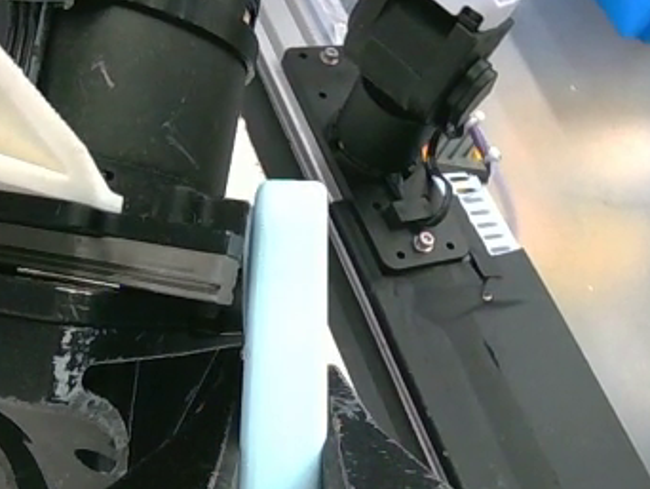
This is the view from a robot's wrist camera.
Looking at this photo, what's the depth of the point at <584, 225>? Answer in cm. Format: JSON

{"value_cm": 58.2}

Work out how far the point at <458, 274> is from the point at <238, 174>. Answer in cm. Format: JSON

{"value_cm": 16.3}

Give me the depth of the point at <458, 274>. Answer in cm. Format: JSON

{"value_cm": 50.8}

Distance of the point at <344, 385> from the lens? Answer in cm. Format: JSON

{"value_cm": 13.1}

Between the point at <244, 449> and the point at <584, 225>, what's the distance? Answer in cm. Format: JSON

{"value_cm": 52.6}

